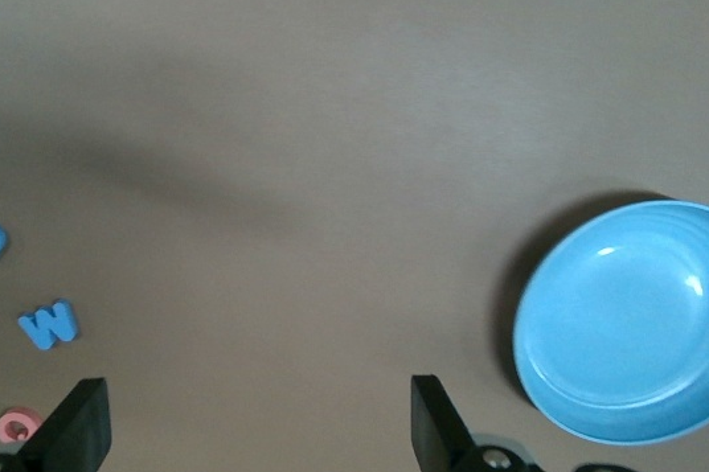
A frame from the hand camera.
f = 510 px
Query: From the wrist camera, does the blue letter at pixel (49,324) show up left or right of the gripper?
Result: left
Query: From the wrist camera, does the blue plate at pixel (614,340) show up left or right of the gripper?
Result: right
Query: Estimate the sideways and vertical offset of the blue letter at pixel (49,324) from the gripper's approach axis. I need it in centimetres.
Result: left 17.4, down 6.3
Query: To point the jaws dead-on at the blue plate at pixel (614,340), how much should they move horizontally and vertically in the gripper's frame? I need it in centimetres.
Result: right 26.8, down 8.2
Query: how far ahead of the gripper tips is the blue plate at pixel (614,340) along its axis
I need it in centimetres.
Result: 23.0
